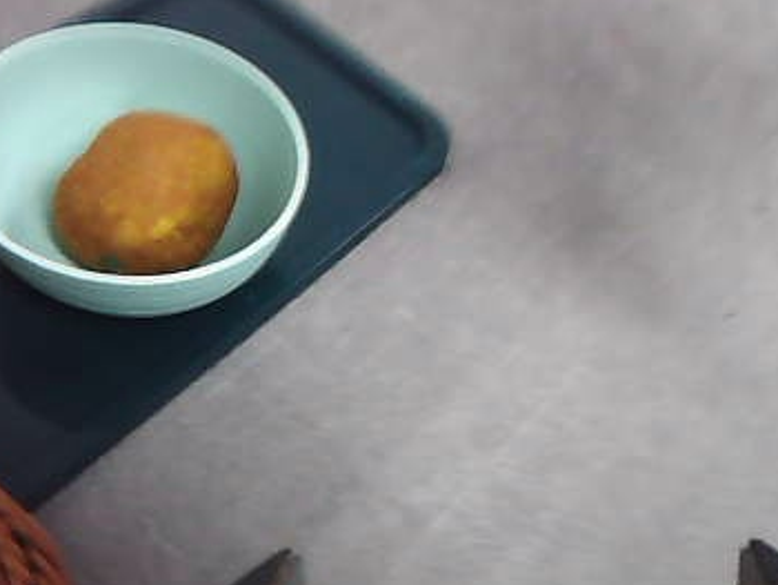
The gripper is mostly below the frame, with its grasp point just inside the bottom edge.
forward fingertip travel left to the dark tray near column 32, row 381 (cm): 22.9
the dark tray offset left or right of the fingertips (cm; positive means right): -17.8
